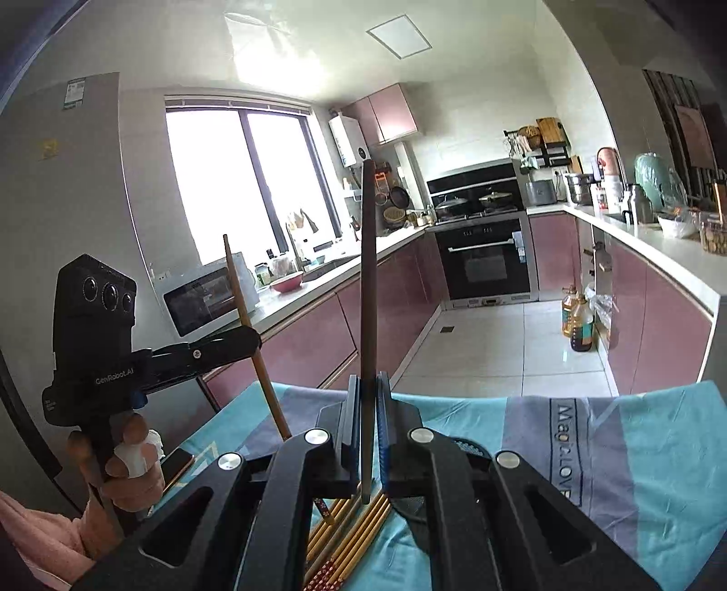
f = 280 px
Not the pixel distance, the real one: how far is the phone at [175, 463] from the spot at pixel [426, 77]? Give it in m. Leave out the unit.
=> 3.10
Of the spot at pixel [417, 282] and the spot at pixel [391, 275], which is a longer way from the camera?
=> spot at pixel [417, 282]
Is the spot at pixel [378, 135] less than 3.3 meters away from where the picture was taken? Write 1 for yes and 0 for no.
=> 1
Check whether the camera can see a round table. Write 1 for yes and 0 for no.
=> 0
